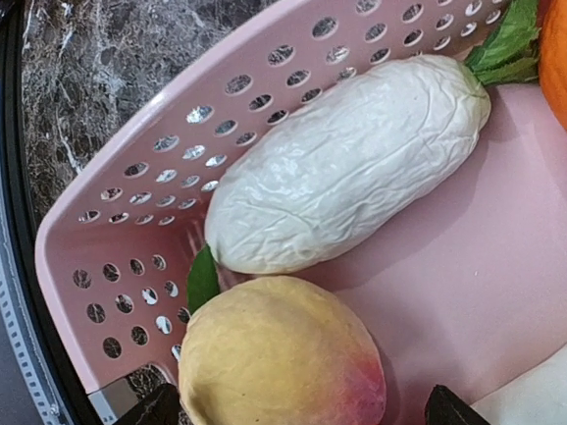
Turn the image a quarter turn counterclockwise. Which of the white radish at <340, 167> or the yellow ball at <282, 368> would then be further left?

the white radish

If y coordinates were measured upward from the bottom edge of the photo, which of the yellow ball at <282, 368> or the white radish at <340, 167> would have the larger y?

the white radish

